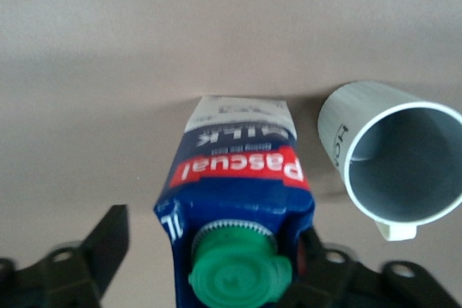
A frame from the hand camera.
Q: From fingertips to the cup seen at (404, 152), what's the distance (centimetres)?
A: 18.9 centimetres
